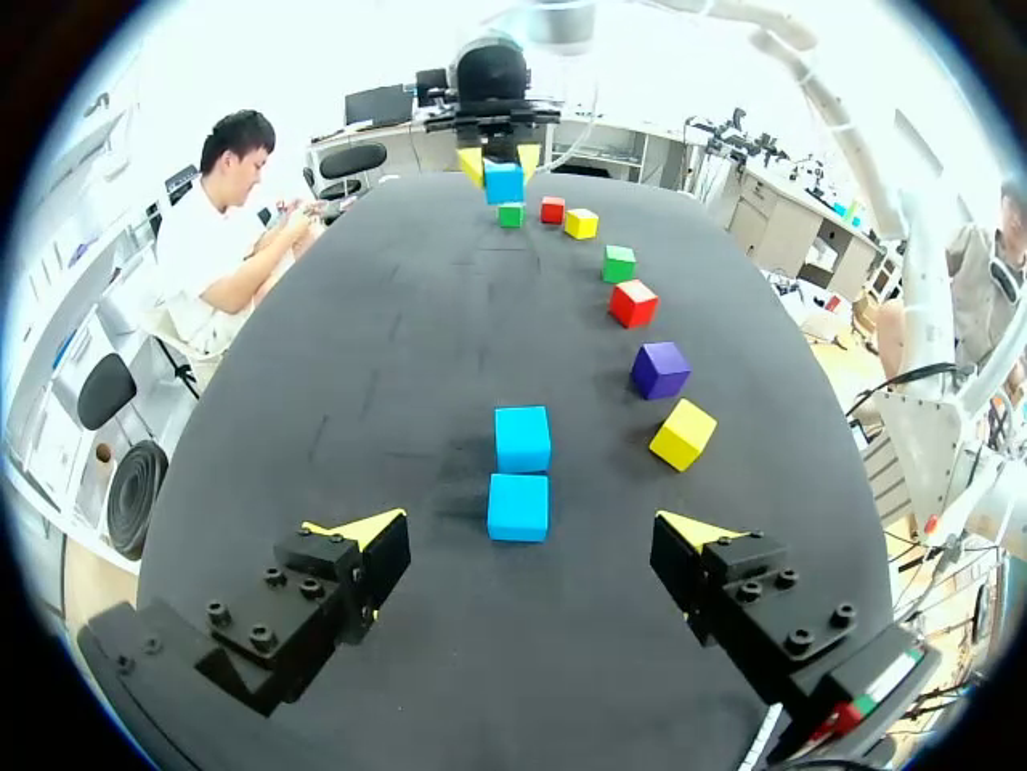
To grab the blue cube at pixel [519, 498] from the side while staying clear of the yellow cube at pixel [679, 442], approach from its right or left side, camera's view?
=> Left
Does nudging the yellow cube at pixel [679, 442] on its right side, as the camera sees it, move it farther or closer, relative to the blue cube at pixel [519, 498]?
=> Closer
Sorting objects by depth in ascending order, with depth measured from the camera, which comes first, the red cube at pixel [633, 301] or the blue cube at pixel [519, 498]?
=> The blue cube
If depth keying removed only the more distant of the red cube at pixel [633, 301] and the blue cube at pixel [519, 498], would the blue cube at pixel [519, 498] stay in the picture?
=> Yes
